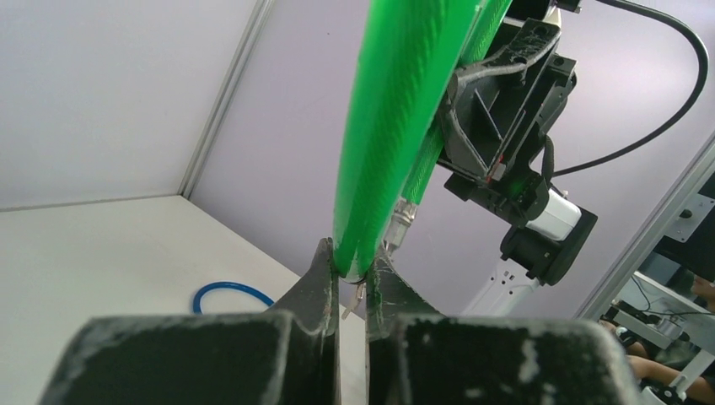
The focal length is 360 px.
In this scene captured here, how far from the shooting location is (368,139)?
7.4 centimetres

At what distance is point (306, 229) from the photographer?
95.7 cm

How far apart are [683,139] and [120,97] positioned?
3.726 ft

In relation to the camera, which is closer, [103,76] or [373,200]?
[373,200]

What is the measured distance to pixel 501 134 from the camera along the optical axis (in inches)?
8.39

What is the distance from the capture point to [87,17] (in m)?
0.594

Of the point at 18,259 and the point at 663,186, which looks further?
the point at 663,186

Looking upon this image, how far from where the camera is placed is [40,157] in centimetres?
64.4

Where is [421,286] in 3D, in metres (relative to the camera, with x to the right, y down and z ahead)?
(0.152, 0.203, 0.892)

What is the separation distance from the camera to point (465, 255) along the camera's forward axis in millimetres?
856

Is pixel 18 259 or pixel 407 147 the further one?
pixel 18 259

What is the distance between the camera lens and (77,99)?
2.124ft

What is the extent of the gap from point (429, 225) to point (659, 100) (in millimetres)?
532

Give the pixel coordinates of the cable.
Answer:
(396, 126)

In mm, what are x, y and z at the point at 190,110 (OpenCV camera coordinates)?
(-423, -232, 902)

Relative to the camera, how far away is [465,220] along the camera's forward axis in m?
0.848

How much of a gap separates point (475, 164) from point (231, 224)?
3.011 feet
